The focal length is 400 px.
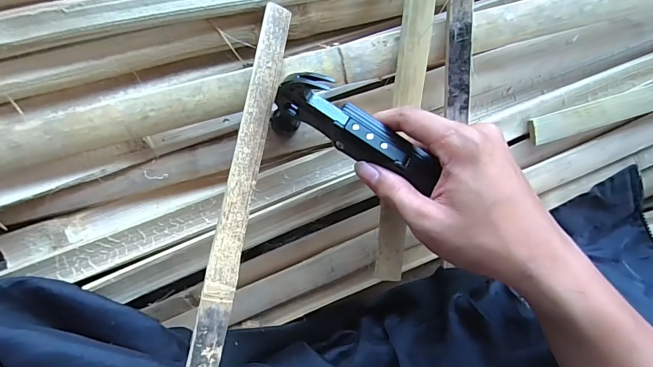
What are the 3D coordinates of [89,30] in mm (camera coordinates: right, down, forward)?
(-154, -100, 260)

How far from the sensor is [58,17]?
0.253 metres

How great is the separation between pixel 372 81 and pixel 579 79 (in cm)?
18.6

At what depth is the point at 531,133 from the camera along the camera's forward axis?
0.340 metres

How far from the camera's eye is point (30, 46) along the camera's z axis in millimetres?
260

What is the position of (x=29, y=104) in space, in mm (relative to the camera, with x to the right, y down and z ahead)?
(-213, -56, 286)

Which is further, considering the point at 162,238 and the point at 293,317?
the point at 293,317

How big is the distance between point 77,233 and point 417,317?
11.66 inches

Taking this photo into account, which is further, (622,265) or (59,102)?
(622,265)

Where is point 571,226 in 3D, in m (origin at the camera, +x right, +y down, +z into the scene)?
(0.233, 0.040, 0.372)

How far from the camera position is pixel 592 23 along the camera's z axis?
11.70 inches

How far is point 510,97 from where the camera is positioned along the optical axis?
0.333m

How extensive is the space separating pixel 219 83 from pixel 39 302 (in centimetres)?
20.2

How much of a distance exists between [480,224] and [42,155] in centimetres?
29.3

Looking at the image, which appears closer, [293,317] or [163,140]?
[163,140]

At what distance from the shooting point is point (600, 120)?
33.2 cm

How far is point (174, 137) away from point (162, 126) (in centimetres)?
1.9

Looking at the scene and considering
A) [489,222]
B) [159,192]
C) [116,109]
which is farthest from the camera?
[159,192]

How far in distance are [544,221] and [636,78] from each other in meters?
0.222

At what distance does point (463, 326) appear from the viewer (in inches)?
12.42

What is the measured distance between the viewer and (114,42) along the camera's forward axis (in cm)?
27.0

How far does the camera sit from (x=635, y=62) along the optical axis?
1.120ft

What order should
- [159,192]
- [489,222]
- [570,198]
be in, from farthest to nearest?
[570,198]
[159,192]
[489,222]
